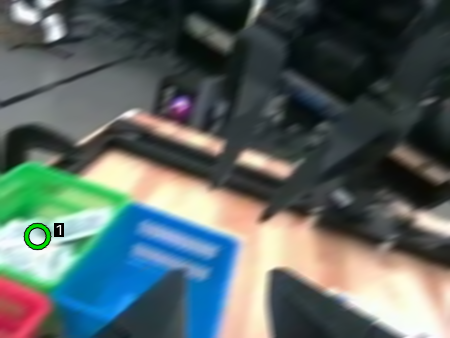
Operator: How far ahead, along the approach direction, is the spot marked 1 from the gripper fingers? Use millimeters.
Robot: 267 millimeters.
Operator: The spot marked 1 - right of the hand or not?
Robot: No.
